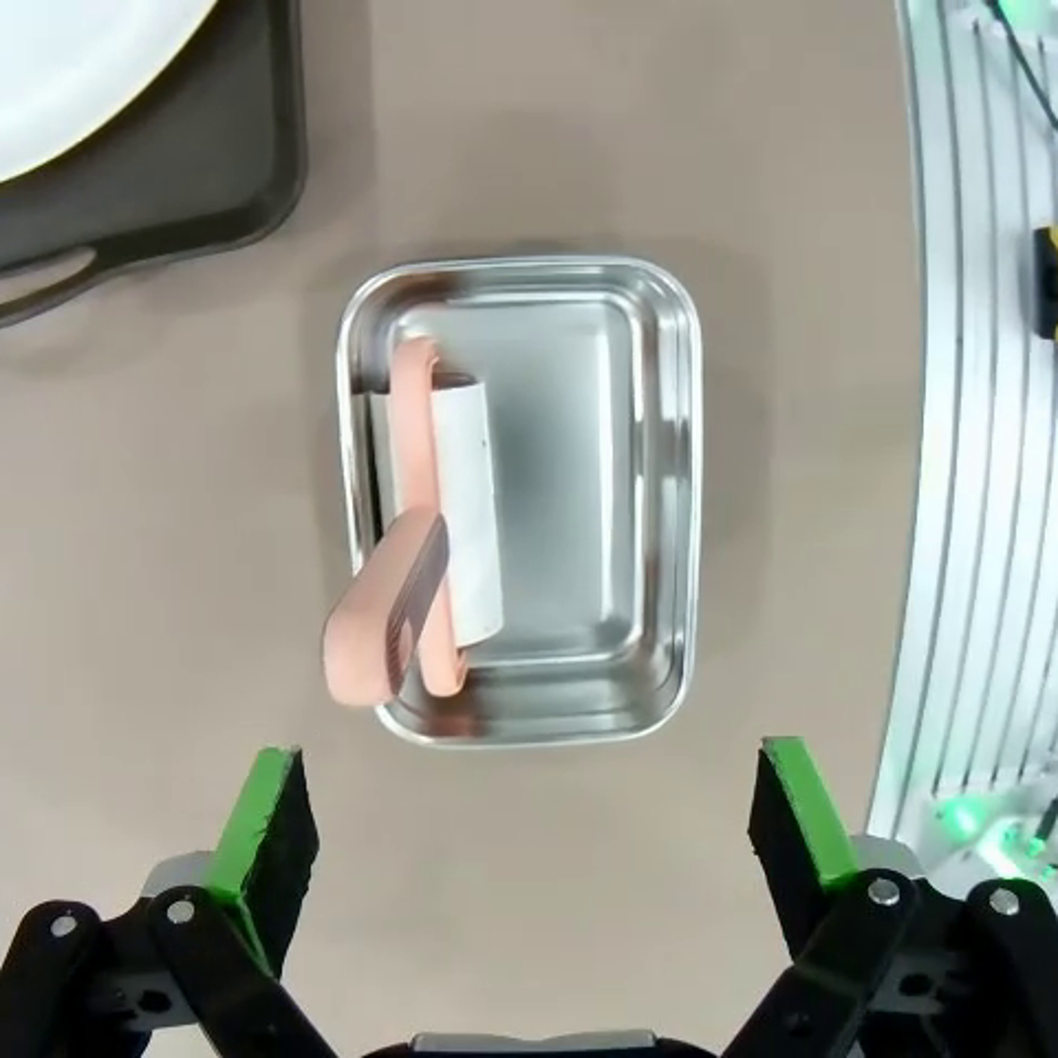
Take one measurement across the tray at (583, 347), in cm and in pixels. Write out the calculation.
Real span ~ 18.4 cm
Edges: (516, 259), (529, 744)
Span in pixels = sqrt((529 - 516)**2 + (744 - 259)**2) = 485 px
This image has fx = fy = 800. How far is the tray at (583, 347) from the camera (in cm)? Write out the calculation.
Distance = focal length * real span / span in pixels = 800 * 18.4 / 485 = 30.4 cm
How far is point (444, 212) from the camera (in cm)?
31.0
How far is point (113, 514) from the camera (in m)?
0.341
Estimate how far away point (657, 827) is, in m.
0.392
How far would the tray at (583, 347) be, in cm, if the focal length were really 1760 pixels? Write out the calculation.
Distance = focal length * real span / span in pixels = 1760 * 18.4 / 485 = 66.8 cm
